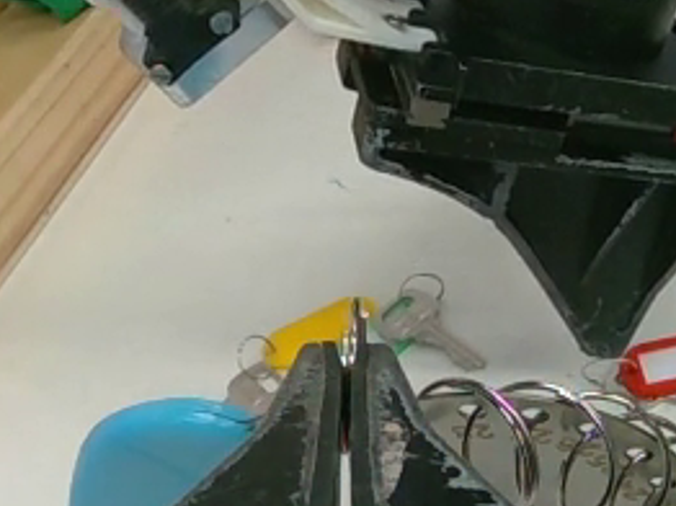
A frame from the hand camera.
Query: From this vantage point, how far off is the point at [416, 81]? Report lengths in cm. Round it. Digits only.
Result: 22
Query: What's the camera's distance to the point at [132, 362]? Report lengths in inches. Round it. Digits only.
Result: 17
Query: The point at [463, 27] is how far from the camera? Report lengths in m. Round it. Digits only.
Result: 0.23
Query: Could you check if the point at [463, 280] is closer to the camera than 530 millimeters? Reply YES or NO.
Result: YES
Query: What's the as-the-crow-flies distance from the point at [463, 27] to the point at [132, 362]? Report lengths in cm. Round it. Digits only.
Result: 26
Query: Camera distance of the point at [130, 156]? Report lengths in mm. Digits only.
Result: 572
